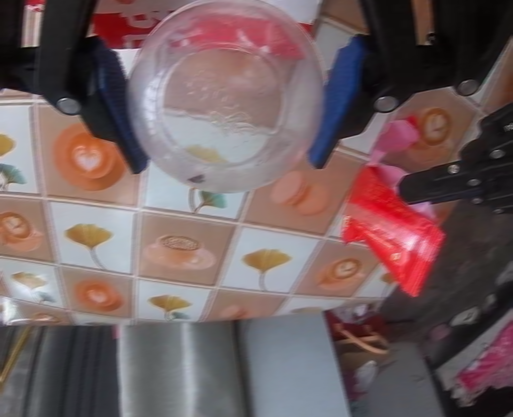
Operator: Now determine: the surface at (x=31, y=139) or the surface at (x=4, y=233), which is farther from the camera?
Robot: The surface at (x=4, y=233), I'd say.
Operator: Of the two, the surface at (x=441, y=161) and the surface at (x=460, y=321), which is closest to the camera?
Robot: Should be the surface at (x=441, y=161).
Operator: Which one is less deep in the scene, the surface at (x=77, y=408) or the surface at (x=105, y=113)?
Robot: The surface at (x=105, y=113).
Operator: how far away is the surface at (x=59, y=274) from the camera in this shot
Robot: About 30.3 cm.
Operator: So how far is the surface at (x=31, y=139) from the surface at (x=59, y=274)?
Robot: Estimated: 18.1 cm.
